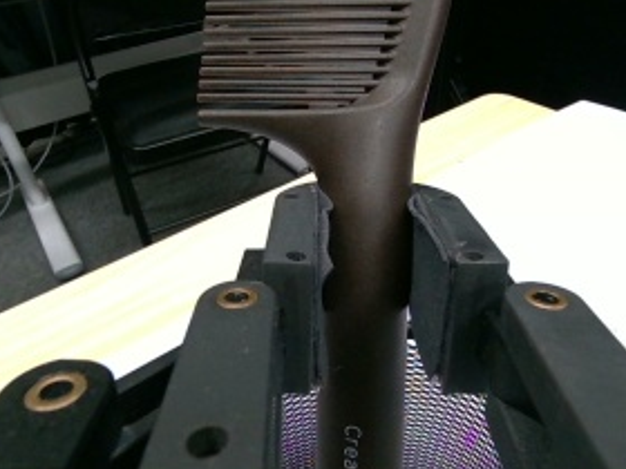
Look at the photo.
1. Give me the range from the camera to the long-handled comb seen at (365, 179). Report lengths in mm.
It's 97 millimeters away.
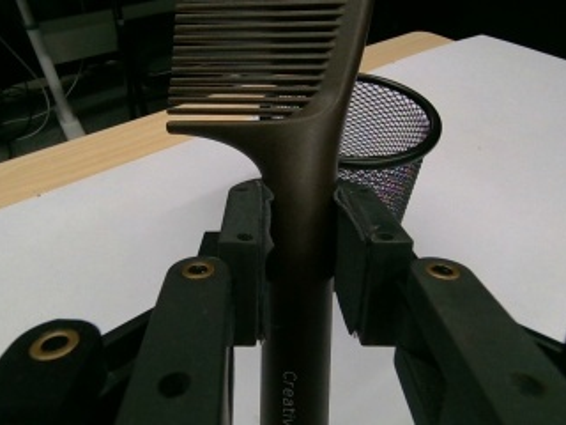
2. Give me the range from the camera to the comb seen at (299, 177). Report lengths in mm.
It's 98 millimeters away.
